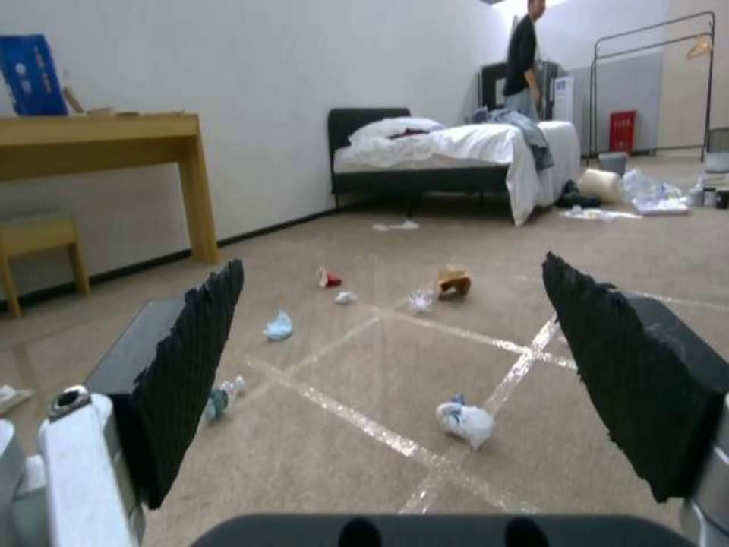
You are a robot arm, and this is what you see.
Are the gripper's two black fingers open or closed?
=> Open, with nothing between them
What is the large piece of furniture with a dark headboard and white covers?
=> It is a bed.
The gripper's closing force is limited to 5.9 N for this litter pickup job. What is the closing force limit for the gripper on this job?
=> The closing force limit is 5.9 N.
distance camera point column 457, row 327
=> 1.39 metres.
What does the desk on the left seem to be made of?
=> It seems to be made of light yellowish-brown wood.
